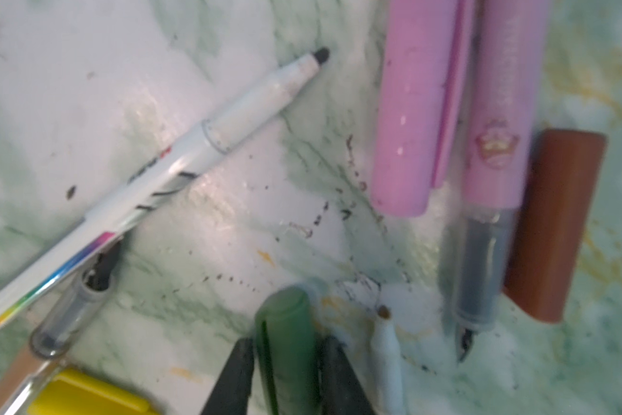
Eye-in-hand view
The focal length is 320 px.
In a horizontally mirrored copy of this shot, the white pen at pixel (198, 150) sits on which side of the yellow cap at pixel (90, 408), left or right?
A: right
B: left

B

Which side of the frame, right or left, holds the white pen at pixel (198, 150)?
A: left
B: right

A

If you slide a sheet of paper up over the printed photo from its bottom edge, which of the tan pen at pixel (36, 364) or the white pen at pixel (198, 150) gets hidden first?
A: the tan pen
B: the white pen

A

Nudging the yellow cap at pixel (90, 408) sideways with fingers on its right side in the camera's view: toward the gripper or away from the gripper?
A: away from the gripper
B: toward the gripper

A

